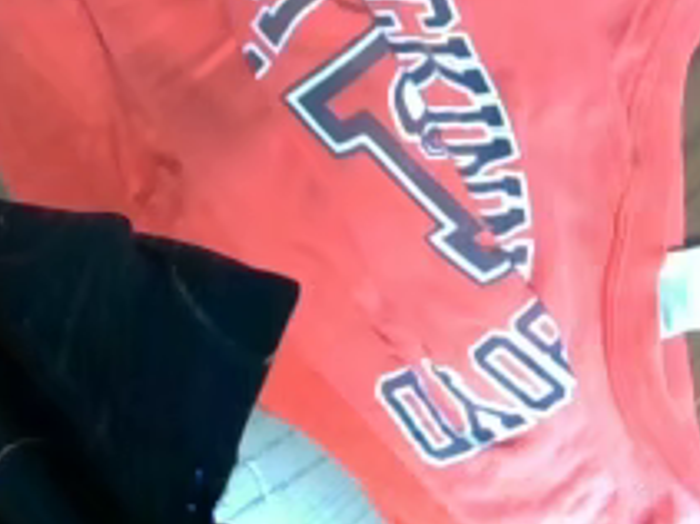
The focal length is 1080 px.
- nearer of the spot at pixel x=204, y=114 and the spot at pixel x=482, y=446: spot at pixel x=204, y=114
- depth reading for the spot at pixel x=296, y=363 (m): 0.379
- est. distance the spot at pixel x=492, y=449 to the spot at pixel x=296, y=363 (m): 0.087
